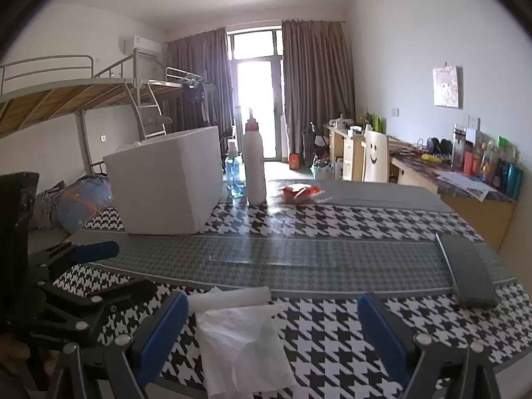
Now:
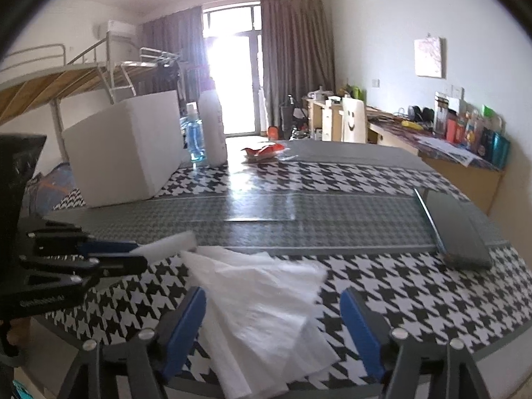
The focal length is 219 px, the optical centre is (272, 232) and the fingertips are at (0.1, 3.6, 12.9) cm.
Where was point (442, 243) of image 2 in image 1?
[456, 285]
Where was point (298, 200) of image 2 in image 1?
[338, 247]
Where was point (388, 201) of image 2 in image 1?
[413, 247]
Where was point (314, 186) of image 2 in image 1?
[350, 233]
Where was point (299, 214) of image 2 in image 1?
[340, 261]
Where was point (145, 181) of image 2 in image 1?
[193, 218]
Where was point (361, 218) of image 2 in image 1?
[392, 265]
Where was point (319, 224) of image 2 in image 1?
[357, 271]
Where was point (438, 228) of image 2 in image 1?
[454, 271]
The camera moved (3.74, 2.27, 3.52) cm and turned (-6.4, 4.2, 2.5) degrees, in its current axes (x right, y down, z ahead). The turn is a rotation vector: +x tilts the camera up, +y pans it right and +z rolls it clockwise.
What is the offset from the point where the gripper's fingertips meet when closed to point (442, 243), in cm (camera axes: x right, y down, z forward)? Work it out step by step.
Match in image 1: (456, 285)
Lens distortion: too large to triangulate
Depth: about 17.3 cm
Right of the camera: about 17.2 cm
Down from the camera: about 1.1 cm
Offset = (right, down, depth) - fingertips = (17.2, 1.1, 17.3) - (0.1, 3.6, 12.9) = (17.1, -2.5, 4.4) cm
Would closing now pinch that exact spot? no
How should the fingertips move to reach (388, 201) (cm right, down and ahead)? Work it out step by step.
Match in image 1: (413, 247)
Lens distortion: too large to triangulate
Depth: about 25.9 cm
Right of the camera: about 15.3 cm
Down from the camera: about -4.1 cm
Offset = (right, down, depth) - fingertips = (15.3, -4.1, 25.9) - (0.1, 3.6, 12.9) = (15.2, -7.7, 13.0) cm
Would closing now pinch that exact spot? no
